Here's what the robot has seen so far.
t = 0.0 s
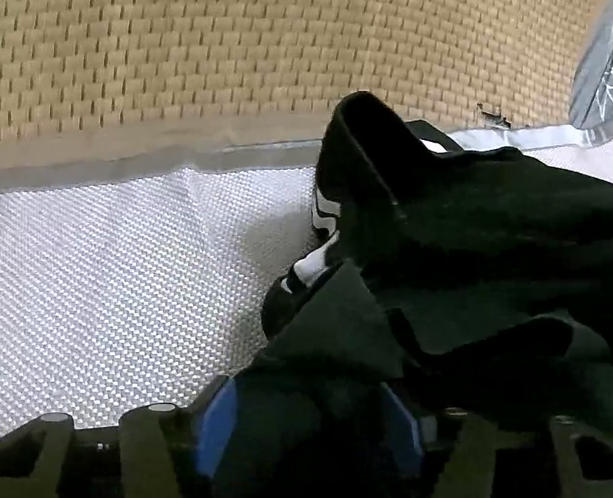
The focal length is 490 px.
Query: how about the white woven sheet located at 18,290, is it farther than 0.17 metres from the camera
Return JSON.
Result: {"result": true}
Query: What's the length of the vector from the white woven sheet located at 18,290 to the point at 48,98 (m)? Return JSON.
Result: {"result_m": 0.168}
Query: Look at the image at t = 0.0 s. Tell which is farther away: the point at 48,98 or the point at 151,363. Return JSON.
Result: {"result": "point at 48,98"}
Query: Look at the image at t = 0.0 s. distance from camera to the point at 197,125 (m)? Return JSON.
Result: {"result_m": 0.406}
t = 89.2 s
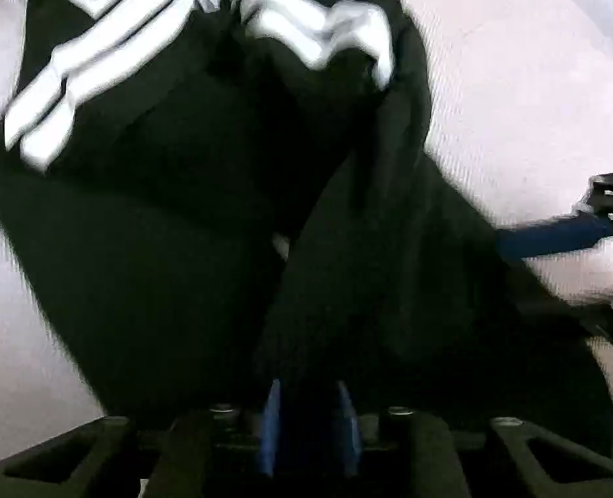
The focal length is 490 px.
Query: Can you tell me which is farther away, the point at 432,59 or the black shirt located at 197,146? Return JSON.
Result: {"result": "point at 432,59"}
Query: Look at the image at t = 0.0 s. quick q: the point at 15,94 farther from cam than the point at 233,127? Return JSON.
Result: {"result": false}
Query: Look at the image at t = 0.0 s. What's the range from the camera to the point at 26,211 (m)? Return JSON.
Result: {"result_m": 0.322}
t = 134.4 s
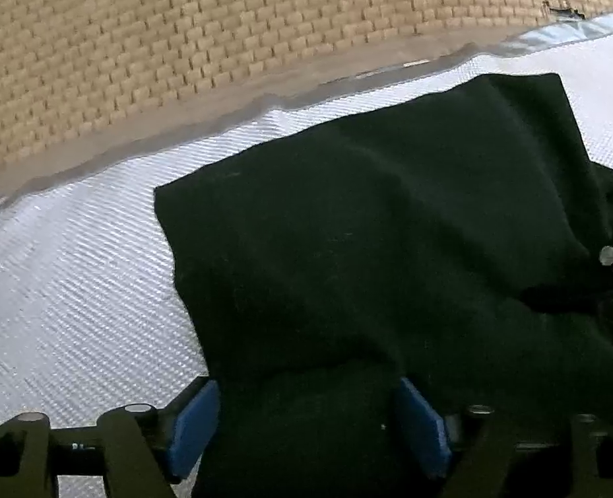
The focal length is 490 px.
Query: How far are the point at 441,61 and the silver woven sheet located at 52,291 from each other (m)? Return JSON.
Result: {"result_m": 0.365}
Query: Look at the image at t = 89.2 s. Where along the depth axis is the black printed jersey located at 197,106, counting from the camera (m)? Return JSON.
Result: {"result_m": 0.281}
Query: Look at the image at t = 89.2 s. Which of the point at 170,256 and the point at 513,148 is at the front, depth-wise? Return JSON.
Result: {"result": "point at 170,256"}
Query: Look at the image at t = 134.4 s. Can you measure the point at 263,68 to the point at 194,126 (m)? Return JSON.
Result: {"result_m": 0.077}
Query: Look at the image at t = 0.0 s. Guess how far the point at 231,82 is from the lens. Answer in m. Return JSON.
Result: {"result_m": 0.401}
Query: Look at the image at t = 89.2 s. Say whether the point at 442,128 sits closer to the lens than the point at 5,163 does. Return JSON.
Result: {"result": false}
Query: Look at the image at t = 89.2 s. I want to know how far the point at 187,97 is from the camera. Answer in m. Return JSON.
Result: {"result_m": 0.284}
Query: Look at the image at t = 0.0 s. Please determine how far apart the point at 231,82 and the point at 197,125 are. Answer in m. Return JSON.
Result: {"result_m": 0.047}
